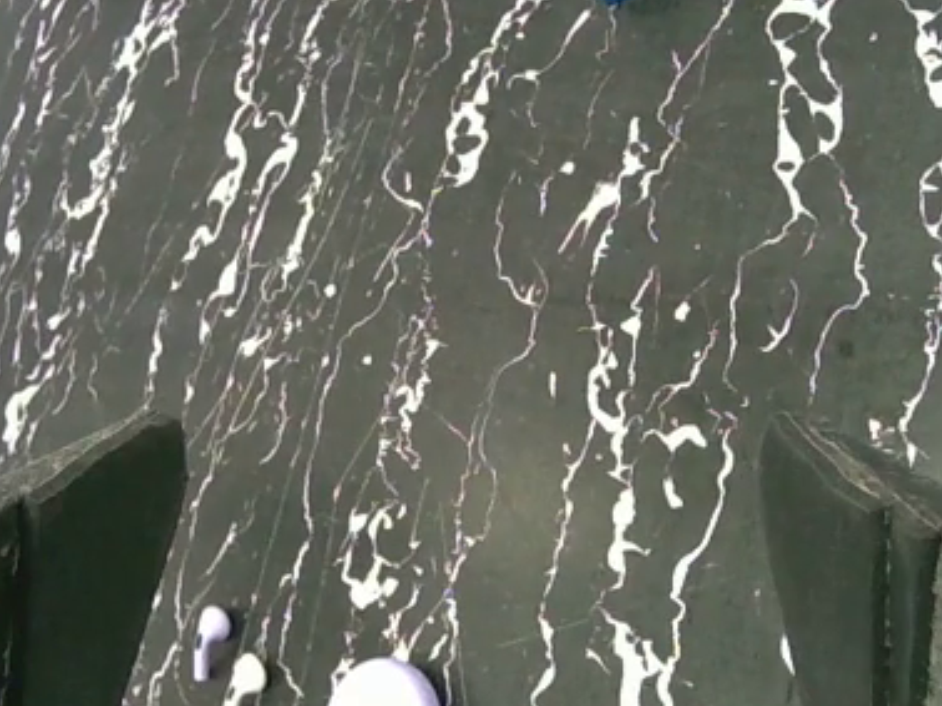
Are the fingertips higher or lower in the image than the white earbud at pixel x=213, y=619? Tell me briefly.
The fingertips are higher in the image.
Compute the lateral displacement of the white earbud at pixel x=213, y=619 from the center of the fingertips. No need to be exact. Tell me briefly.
13 cm left, roughly.
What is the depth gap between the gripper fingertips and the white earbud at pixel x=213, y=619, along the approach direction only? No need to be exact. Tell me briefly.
About 10 cm.
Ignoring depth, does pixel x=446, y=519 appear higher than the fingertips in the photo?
No.
